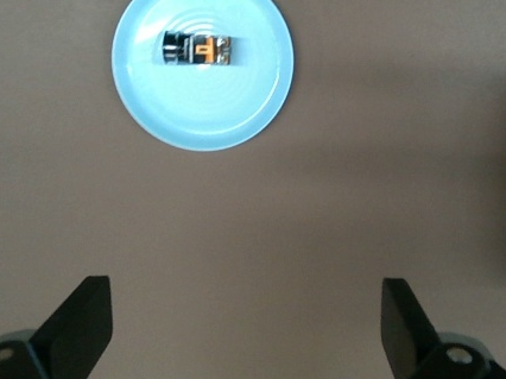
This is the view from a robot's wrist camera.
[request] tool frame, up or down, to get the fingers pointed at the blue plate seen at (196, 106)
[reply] Go up.
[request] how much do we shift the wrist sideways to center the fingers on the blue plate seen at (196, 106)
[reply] About 8 cm to the left, I think.
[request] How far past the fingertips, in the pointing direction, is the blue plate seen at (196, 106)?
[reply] The blue plate seen at (196, 106): 34 cm.
